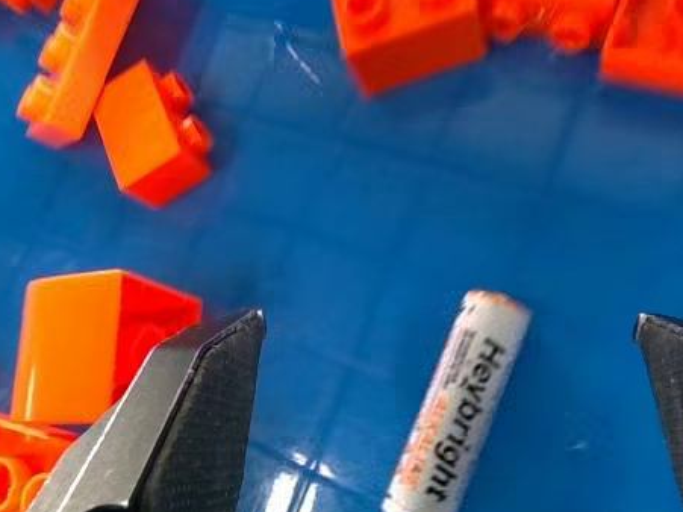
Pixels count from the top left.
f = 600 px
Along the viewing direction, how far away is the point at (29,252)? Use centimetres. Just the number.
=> 18.3
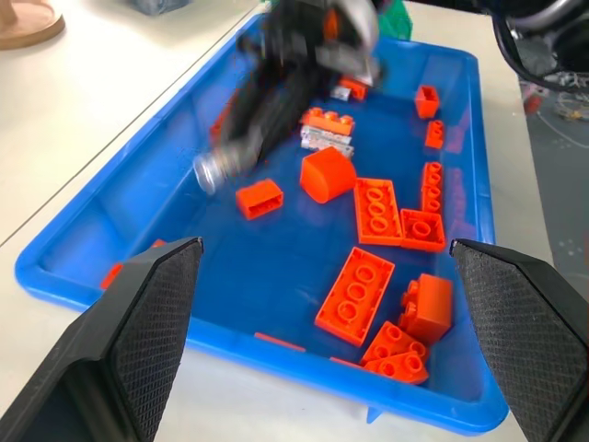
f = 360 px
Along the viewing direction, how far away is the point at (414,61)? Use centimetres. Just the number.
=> 36.3
